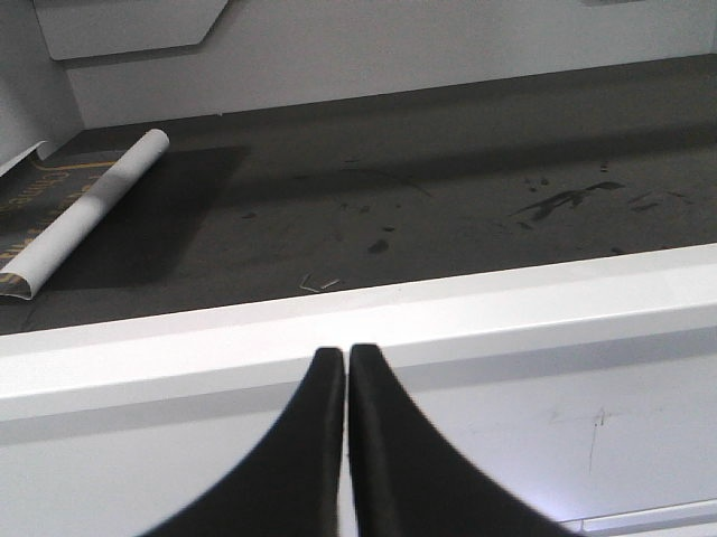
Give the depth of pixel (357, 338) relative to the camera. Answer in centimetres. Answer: 35.7
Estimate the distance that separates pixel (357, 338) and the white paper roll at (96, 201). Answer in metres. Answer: 0.381
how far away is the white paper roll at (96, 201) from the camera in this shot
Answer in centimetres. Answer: 59.6
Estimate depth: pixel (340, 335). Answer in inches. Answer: 14.2
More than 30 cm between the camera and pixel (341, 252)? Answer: Yes.
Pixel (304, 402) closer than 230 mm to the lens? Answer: Yes.
